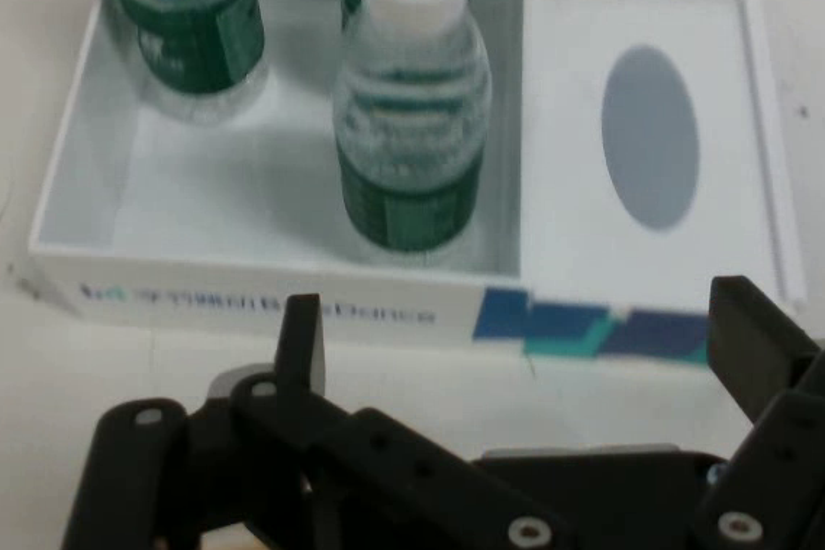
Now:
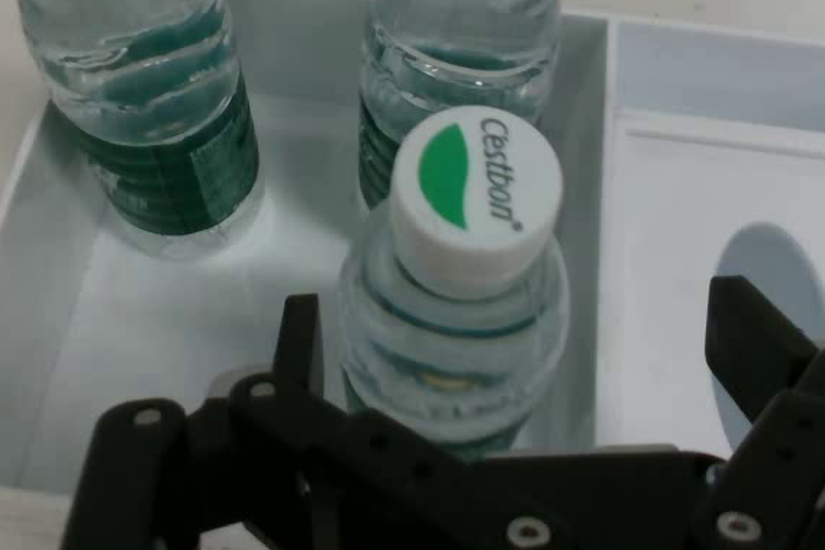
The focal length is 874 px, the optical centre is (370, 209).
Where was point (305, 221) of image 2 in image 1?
[303, 90]
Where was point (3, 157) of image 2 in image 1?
[58, 57]
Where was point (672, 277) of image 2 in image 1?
[577, 85]
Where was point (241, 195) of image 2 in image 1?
[252, 61]
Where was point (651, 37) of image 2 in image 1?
out of view
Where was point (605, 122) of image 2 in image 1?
out of view
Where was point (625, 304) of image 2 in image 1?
[543, 105]
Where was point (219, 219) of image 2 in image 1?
[237, 80]
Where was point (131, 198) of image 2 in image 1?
[171, 62]
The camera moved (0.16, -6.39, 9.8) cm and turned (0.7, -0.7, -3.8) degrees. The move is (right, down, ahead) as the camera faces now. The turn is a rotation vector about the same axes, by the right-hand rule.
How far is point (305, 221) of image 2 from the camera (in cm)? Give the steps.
In image 1: (303, 90)
Lens distortion: small
With the camera's turn undone = (303, 90) rotated by (-0.7, 0.7, 3.8) degrees = (321, 97)
Shift in y = 97 − 221 = -124 px
Pixels from centre = 97 − 209 = -112 px
Depth = (focal length × move down − pixels from centre × move ahead) / shift = (874 × (-6.39) − (-112) × 9.8) / (-124) = (-5584.86 − (-1097.6)) / (-124) = -4487.26 / (-124) = 36.2 cm
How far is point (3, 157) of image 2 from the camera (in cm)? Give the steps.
In image 1: (58, 57)
Lens distortion: small
With the camera's turn undone = (58, 57) rotated by (-0.7, 0.7, 3.8) degrees = (81, 49)
Shift in y = 49 − 157 = -108 px
Pixels from centre = 49 − 209 = -160 px
Depth = (focal length × move down − pixels from centre × move ahead) / shift = (874 × (-6.39) − (-160) × 9.8) / (-108) = (-5584.86 − (-1568)) / (-108) = -4016.86 / (-108) = 37.2 cm
